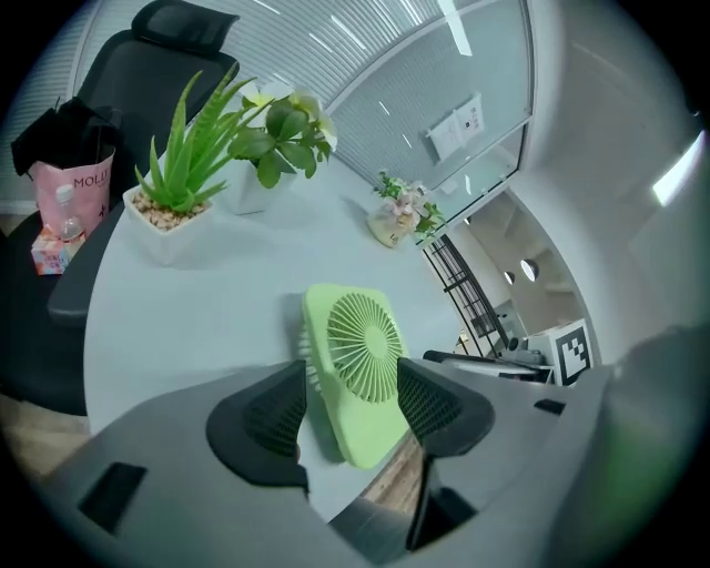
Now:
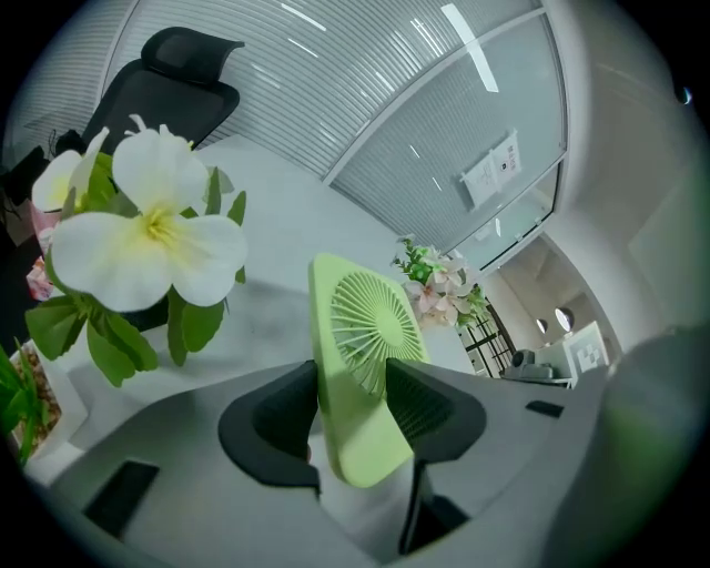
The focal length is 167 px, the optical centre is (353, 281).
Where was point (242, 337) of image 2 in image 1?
[292, 216]
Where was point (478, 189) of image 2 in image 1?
[443, 144]
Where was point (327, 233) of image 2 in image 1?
[320, 173]
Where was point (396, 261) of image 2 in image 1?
[375, 188]
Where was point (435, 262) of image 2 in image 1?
[403, 185]
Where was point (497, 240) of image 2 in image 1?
[465, 195]
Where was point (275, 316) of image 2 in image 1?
[306, 211]
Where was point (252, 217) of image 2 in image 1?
hidden
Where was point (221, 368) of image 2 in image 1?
[285, 228]
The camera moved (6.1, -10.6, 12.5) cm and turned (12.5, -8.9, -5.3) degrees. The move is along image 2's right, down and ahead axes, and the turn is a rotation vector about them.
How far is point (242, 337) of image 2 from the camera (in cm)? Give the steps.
In image 1: (292, 216)
Lens distortion: too large to triangulate
Estimated depth ≈ 14.2 cm
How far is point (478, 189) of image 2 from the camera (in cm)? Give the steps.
In image 1: (443, 144)
Lens distortion: too large to triangulate
Estimated depth ≈ 80.6 cm
